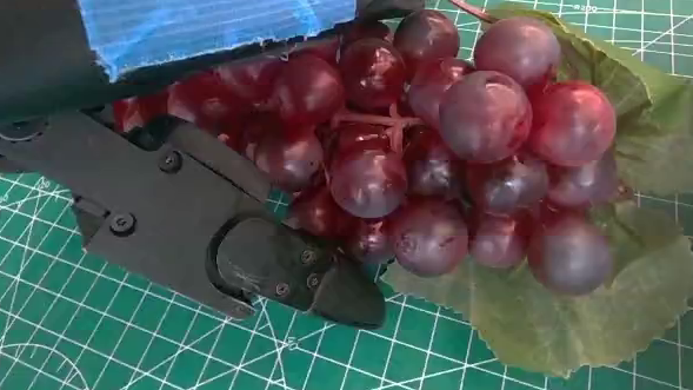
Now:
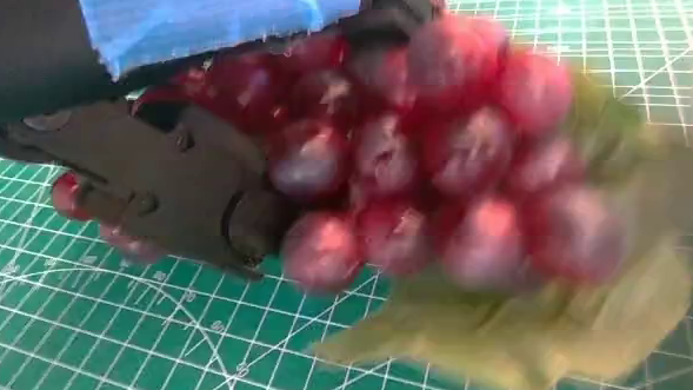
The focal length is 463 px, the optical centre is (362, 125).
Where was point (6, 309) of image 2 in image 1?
[46, 222]
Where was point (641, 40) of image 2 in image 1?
out of view
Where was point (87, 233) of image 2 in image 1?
hidden
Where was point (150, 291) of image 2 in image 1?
hidden
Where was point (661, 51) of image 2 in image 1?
out of view
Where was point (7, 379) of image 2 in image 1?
[58, 286]
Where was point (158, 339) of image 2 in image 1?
hidden
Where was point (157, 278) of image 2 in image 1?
hidden
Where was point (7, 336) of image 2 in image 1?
[51, 248]
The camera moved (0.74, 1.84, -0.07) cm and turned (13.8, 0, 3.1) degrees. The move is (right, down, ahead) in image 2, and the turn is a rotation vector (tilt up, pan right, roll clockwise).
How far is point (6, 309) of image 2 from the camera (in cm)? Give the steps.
Match in image 1: (46, 222)
Lens distortion: small
Corrected for the turn = (46, 222) rotated by (-13.8, 0, -3.1) degrees = (27, 366)
Parallax in y = 366 - 309 = 57 px
Pixels from centre = 366 - 125 = 241 px
Depth = (focal length * move down - pixels from centre * move ahead) / parallax = (463 * 1.84 - 241 * (-0.07)) / 57 = (851.92 - (-16.87)) / 57 = 868.79 / 57 = 15.2 cm
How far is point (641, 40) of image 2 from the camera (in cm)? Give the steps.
Match in image 1: out of view, so can't triangulate
Depth by eye: about 19.7 cm
